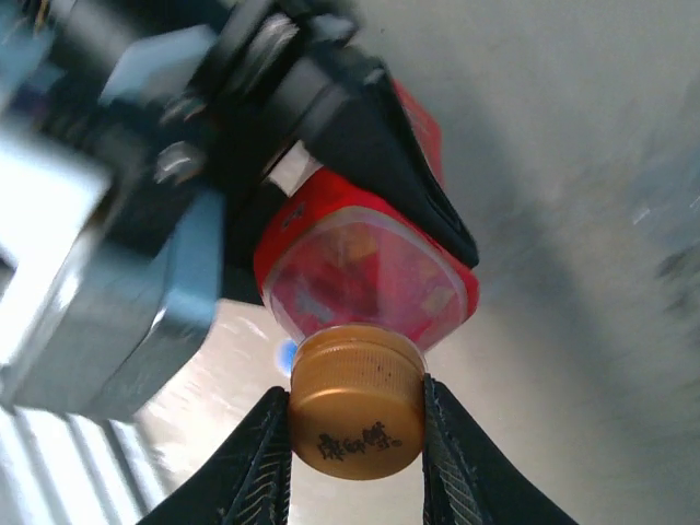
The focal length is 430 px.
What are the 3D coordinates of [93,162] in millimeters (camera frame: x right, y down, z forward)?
(-41, -15, 67)

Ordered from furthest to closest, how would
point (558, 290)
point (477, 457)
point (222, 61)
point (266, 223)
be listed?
point (558, 290)
point (266, 223)
point (222, 61)
point (477, 457)

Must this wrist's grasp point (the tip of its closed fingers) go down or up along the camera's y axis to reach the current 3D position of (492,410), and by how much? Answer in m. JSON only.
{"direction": "down", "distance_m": 0.071}

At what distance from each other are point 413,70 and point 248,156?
267 millimetres

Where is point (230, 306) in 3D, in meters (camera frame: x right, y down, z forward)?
(-0.085, 0.033, 0.305)

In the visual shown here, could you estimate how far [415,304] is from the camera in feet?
0.391

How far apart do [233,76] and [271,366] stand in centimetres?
23.2

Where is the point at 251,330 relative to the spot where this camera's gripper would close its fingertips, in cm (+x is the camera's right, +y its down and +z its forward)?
(-7.1, 1.7, 20.6)

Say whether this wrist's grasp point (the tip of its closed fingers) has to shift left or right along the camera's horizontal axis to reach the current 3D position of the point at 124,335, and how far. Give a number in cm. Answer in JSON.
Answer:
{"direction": "left", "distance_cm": 3.9}

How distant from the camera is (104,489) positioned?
285 mm

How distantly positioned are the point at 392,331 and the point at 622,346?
27.7 centimetres

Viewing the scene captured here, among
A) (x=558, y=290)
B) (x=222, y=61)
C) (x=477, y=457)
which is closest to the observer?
(x=477, y=457)

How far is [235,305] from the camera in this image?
12.00 inches

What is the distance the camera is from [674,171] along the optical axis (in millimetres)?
320

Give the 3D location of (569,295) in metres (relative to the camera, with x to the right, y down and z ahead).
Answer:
(0.157, 0.026, 0.305)

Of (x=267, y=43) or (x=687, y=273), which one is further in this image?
(x=687, y=273)

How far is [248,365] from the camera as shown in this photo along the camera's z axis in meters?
0.298

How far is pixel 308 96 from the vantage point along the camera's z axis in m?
0.101

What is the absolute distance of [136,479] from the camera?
0.939 ft

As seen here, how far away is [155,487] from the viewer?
28.5 cm

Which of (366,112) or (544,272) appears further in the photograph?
(544,272)

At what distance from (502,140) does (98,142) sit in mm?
309

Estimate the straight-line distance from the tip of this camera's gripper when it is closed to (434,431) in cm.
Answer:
2.6

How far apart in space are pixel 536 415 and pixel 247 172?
0.884 feet

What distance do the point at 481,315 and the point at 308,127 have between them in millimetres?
235

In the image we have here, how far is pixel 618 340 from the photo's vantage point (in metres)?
0.299

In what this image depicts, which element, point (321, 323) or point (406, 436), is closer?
point (406, 436)
